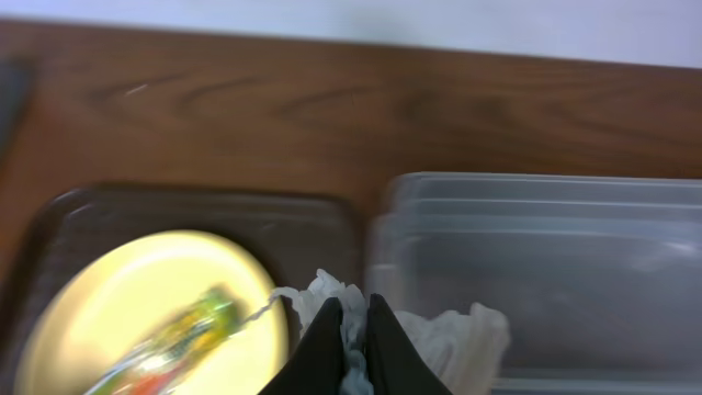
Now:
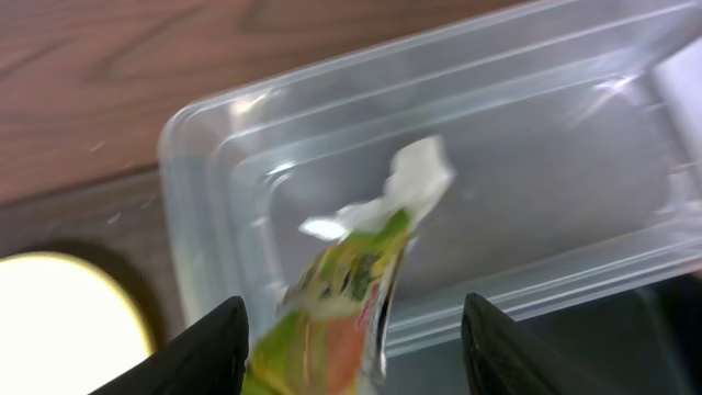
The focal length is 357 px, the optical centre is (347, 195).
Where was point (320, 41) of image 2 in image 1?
[462, 142]
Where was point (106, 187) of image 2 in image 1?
[268, 200]
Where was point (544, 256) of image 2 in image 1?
[617, 369]
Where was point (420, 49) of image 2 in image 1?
[581, 186]
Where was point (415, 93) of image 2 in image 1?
[548, 209]
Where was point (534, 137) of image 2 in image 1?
[620, 269]
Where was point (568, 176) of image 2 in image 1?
[644, 308]
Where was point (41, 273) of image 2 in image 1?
[203, 253]
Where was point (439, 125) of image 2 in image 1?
[546, 236]
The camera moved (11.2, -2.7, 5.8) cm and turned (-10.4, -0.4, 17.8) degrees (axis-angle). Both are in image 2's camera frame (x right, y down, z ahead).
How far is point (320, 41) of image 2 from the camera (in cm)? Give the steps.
Match in image 1: (462, 142)
Lens distortion: small
With the camera's turn undone = (462, 142) rotated by (10.4, 0.4, -17.8) degrees = (438, 38)
Shift in x = 438 - 320 = 118 px
Pixels from centre = 438 - 347 = 91 px
Depth = (focal length · move right - pixels from centre · move ahead) / shift = (357 · 11.2 - 91 · 5.8) / 118 = (3998.4 - 527.8) / 118 = 3470.6 / 118 = 29.4 cm
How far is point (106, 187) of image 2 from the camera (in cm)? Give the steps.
Match in image 1: (268, 200)
Lens distortion: small
With the camera's turn undone = (268, 200) rotated by (10.4, 0.4, -17.8) degrees = (265, 160)
Shift in x = 265 - 106 = 159 px
Pixels from centre = 265 - 347 = -82 px
Depth = (focal length · move right - pixels from centre · move ahead) / shift = (357 · 11.2 - (-82) · 5.8) / 159 = (3998.4 - (-475.6)) / 159 = 4474 / 159 = 28.1 cm
